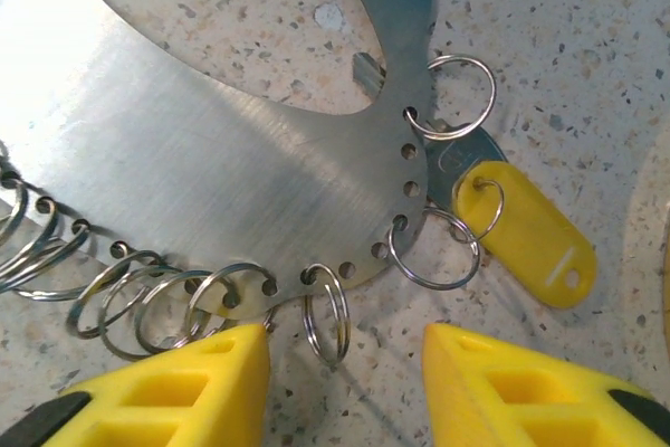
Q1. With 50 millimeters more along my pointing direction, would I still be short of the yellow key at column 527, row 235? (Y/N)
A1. N

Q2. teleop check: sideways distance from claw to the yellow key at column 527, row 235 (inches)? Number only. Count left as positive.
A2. -2.0

